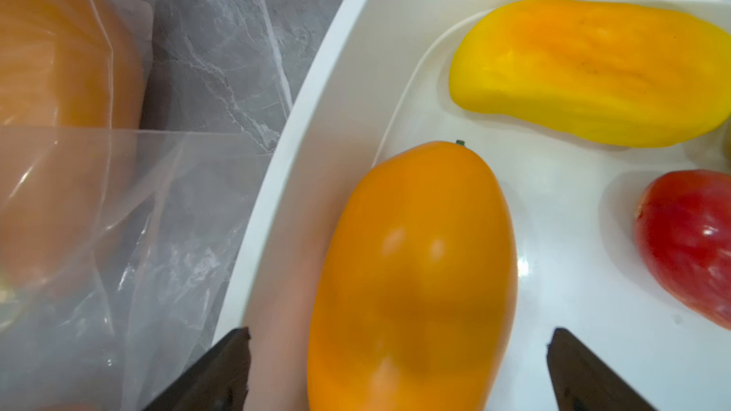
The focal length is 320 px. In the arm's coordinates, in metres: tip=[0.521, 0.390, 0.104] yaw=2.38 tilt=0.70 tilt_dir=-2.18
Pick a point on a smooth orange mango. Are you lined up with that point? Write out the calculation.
Smooth orange mango: pixel (416, 294)
Spot straight below the gripper: (408, 327)
Gap right in the picture ~ 0.002 m
Gap up in the picture ~ 0.011 m
Picture right, in the arm's axes = (cos(yaw), sin(yaw)) = (cos(2.38), sin(2.38)) = (-0.724, 0.690)
Picture up, in the arm's axes = (-sin(yaw), cos(yaw)) = (-0.690, -0.724)
Move = gap right * picture right + gap up * picture up = 0.002 * (-0.724, 0.690) + 0.011 * (-0.690, -0.724) = (-0.009, -0.007) m
Goal = tip + move = (0.521, 0.390) + (-0.009, -0.007) = (0.512, 0.383) m
Length of the move = sqrt((-0.009)**2 + (-0.007)**2) = 0.011 m
Lined up (within 0.02 m)? 0.011 < 0.02, so yes
